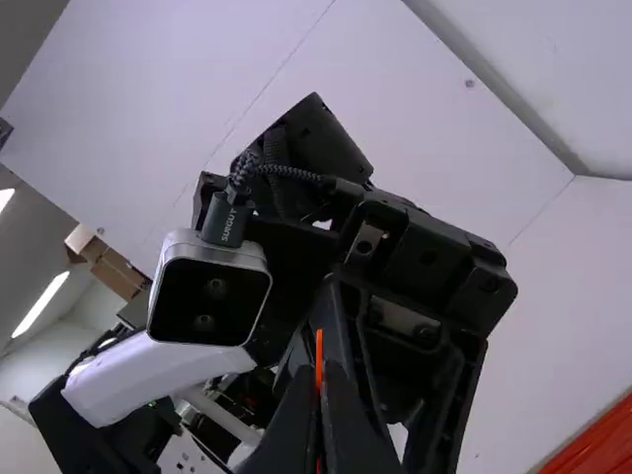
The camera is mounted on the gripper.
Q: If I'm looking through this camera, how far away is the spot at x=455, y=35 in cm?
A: Measured from the camera, the spot at x=455, y=35 is 75.3 cm away.
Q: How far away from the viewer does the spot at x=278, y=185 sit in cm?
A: From the viewpoint of this photo, the spot at x=278, y=185 is 21.8 cm away.
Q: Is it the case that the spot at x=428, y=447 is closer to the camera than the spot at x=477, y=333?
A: Yes
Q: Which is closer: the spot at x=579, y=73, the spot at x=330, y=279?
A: Between the spot at x=579, y=73 and the spot at x=330, y=279, the one more in the foreground is the spot at x=330, y=279.
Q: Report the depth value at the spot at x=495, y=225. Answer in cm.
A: Seen from the camera, the spot at x=495, y=225 lies at a depth of 82.6 cm.
